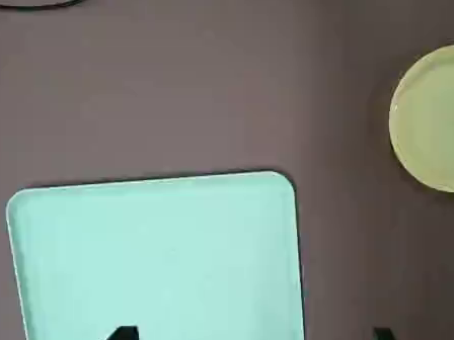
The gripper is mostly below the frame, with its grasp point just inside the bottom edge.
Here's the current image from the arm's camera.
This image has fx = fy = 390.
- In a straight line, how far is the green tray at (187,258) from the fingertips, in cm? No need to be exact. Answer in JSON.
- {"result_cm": 39}
